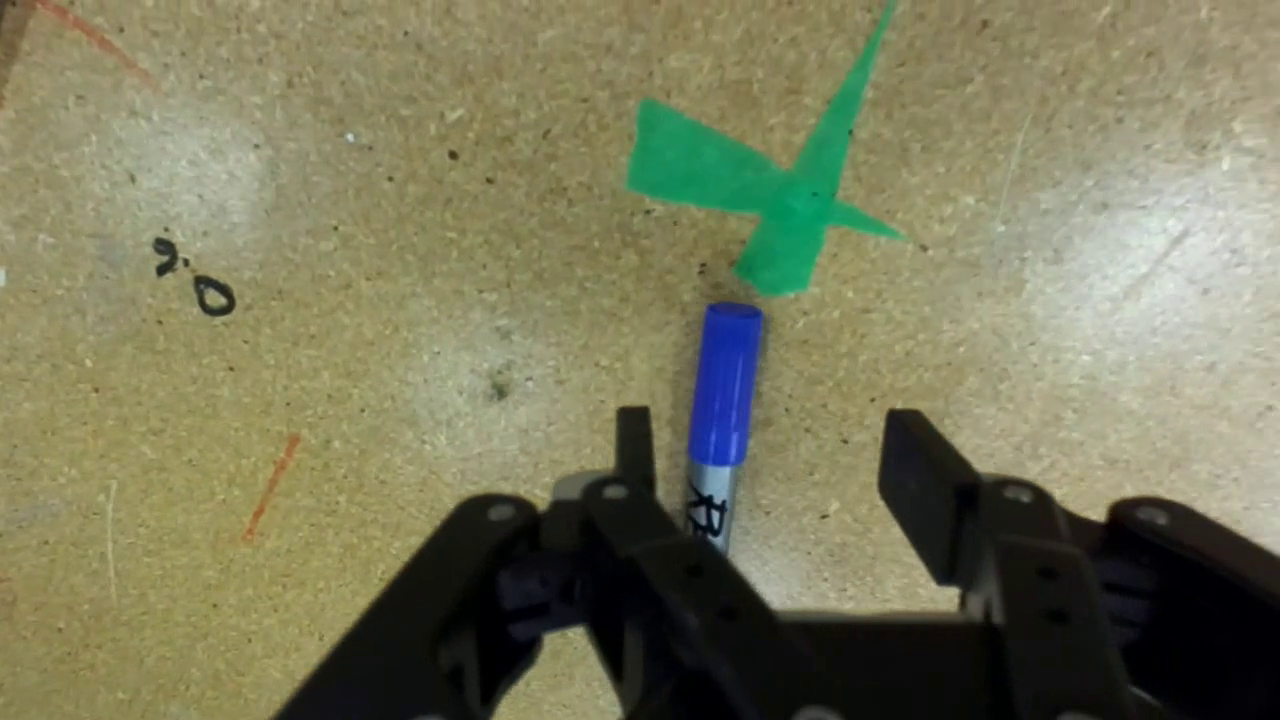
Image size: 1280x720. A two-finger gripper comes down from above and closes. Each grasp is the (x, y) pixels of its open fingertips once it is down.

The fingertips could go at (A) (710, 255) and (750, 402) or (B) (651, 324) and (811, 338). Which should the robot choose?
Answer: B

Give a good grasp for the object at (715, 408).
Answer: [[655, 410], [785, 428]]

